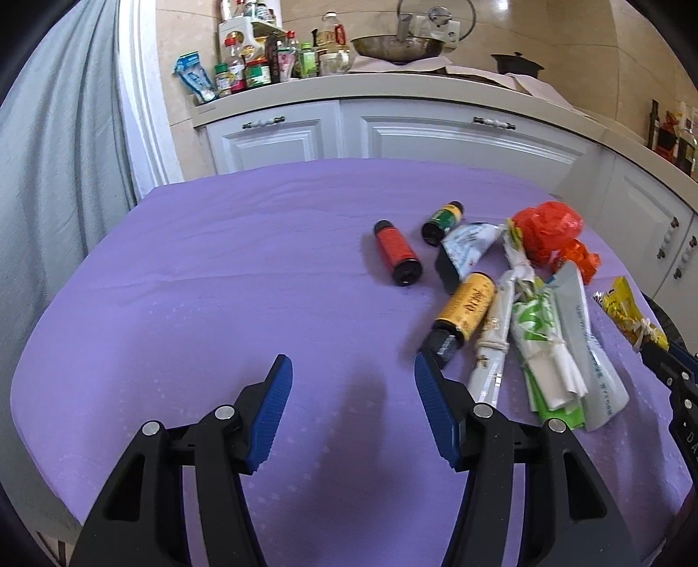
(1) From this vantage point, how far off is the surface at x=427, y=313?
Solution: roughly 17.4 cm
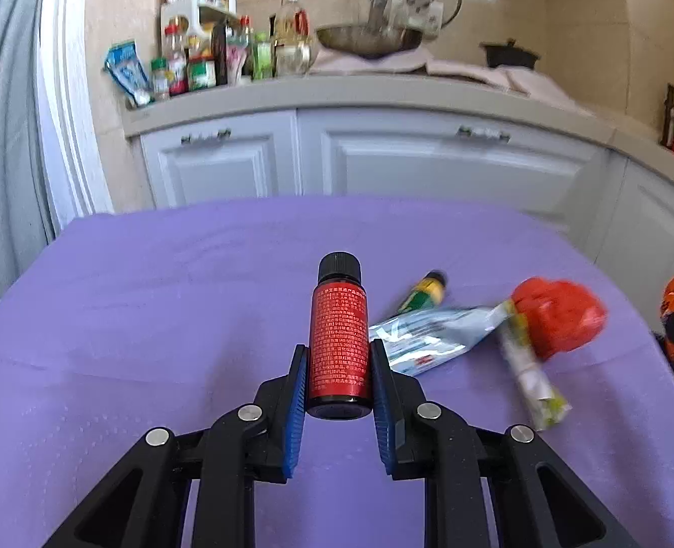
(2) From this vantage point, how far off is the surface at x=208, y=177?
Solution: roughly 63.4 cm
